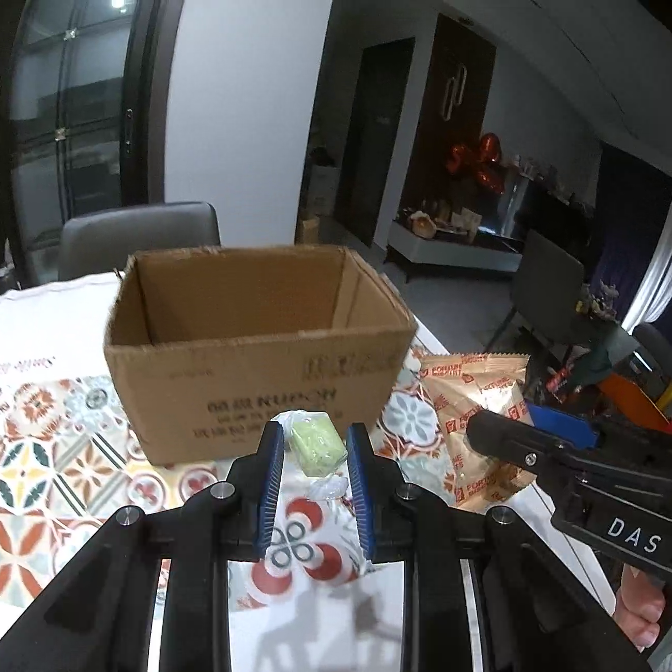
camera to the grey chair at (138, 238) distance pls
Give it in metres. 0.554 m
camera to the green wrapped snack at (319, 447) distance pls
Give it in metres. 0.117 m
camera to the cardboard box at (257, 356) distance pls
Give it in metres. 0.204 m
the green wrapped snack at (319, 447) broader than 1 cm Yes
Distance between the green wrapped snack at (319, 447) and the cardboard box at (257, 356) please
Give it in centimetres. 10.1 cm
